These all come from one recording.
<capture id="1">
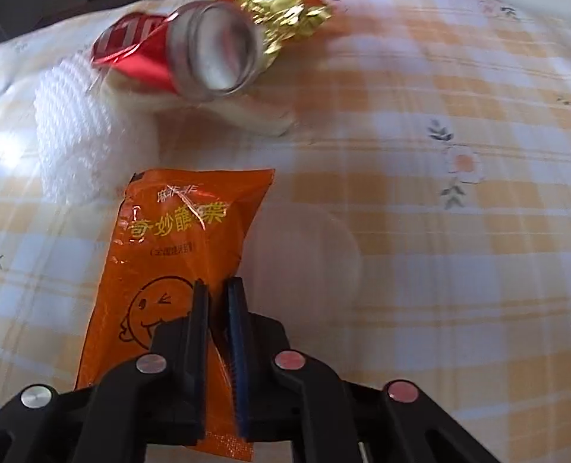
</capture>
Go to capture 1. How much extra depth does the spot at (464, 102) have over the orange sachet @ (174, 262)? approximately 10.1 cm
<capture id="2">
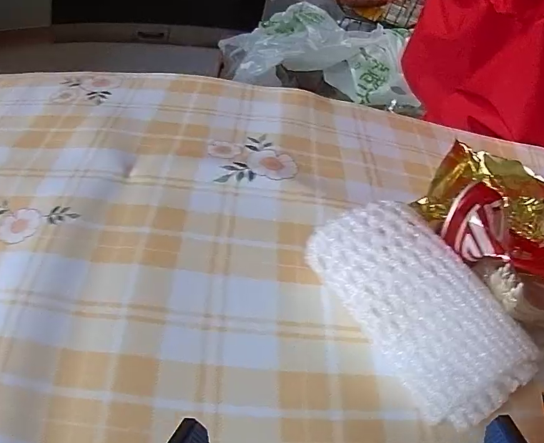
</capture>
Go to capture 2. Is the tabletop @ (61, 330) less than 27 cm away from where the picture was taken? yes
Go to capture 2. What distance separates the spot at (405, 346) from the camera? approximately 19.3 cm
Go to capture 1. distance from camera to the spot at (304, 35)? approximately 25.8 cm
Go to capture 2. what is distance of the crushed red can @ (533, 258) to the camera approximately 18.7 cm
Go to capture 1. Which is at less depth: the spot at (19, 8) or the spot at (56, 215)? the spot at (56, 215)
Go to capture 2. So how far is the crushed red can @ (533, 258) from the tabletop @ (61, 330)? approximately 23.3 cm
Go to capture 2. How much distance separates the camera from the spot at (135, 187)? approximately 27.6 cm
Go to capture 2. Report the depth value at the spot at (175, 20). approximately 165.9 cm
